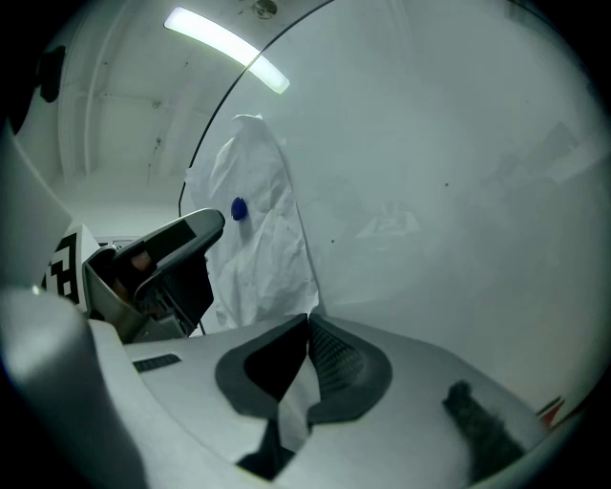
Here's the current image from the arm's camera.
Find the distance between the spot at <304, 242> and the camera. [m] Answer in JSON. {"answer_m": 0.118}
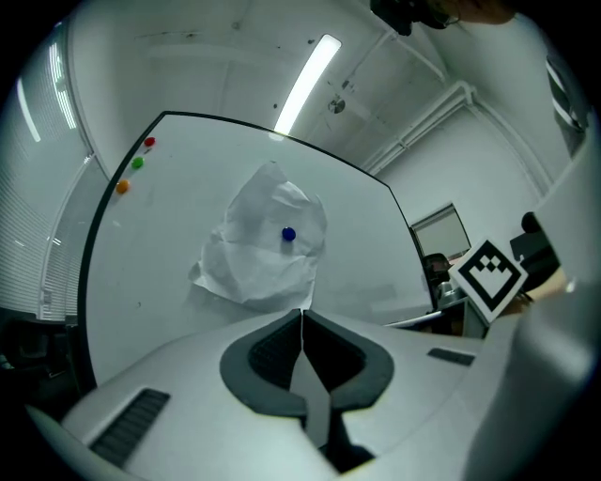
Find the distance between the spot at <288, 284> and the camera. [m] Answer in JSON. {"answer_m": 0.247}
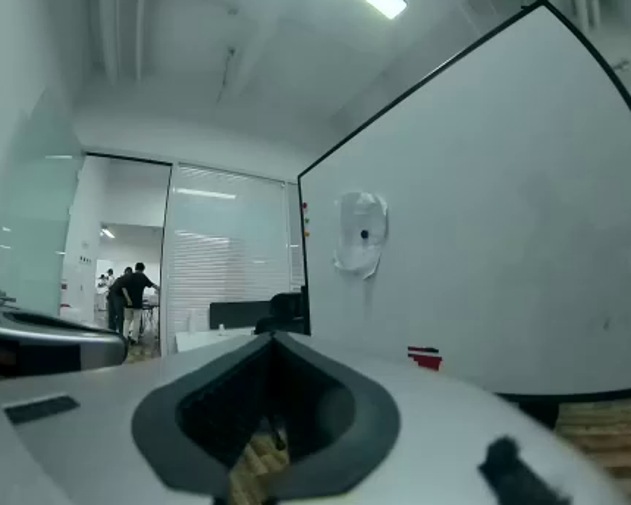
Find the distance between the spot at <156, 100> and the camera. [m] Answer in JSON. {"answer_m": 1.685}
